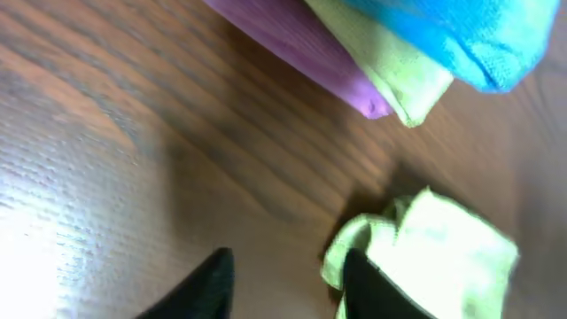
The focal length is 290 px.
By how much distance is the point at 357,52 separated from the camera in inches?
4.94

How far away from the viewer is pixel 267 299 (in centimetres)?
17.6

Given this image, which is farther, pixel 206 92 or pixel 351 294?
pixel 206 92

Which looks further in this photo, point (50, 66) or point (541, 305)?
point (541, 305)

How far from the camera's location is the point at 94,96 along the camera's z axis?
130 mm

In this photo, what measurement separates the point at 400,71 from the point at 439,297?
0.548ft

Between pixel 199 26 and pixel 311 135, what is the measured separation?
0.287ft

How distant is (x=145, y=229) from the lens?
0.14 metres

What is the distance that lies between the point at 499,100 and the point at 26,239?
1.181 feet

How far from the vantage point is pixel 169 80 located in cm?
14.3

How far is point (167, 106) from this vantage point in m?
0.14

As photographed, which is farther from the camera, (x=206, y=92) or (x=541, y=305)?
(x=541, y=305)

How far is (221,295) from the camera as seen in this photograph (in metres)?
0.08

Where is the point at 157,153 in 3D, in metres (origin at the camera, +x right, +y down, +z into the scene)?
(-0.064, -0.003, 0.143)

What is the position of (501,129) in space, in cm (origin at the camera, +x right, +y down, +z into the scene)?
(21.0, -3.0, 27.6)

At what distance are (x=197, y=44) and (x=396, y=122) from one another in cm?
14.7

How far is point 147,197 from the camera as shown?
143mm
